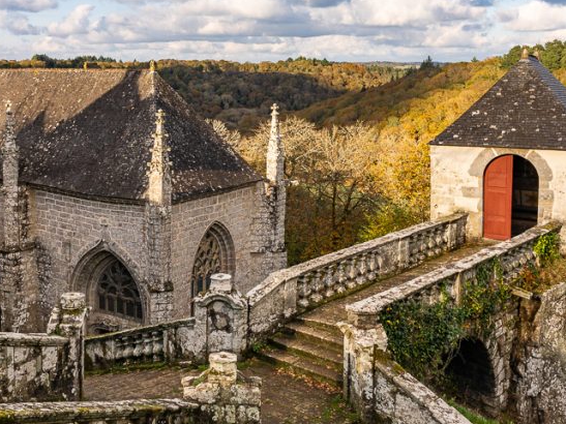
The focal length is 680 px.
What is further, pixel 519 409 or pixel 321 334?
pixel 519 409

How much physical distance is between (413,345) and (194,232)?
26.4 feet

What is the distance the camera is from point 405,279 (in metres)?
14.4

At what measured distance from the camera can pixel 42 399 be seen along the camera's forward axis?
758 centimetres

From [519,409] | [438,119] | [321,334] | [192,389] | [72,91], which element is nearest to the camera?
[192,389]

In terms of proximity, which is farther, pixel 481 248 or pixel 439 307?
pixel 481 248

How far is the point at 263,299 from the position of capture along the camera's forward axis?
11.2m

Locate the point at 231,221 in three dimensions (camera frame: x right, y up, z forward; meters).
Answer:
(-1.46, -0.28, 19.14)

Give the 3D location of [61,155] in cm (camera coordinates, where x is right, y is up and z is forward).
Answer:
(-629, 160, 1912)

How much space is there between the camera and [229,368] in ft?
22.6

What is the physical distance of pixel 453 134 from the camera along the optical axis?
18.0 m

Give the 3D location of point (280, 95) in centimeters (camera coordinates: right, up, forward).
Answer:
(-26, 1258, 7385)

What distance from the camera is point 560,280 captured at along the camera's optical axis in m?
15.6

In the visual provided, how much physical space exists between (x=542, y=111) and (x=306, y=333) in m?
9.83

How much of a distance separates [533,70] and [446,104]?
28.0 meters

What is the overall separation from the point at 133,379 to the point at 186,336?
3.71 feet

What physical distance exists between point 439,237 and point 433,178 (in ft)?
7.74

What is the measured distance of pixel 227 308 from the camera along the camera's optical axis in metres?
10.6

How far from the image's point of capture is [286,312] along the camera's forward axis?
464 inches

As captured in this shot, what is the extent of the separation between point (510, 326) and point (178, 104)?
1104cm

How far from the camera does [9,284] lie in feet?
61.5

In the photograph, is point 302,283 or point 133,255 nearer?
point 302,283

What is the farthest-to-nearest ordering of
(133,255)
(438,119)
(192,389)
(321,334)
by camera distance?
(438,119) → (133,255) → (321,334) → (192,389)
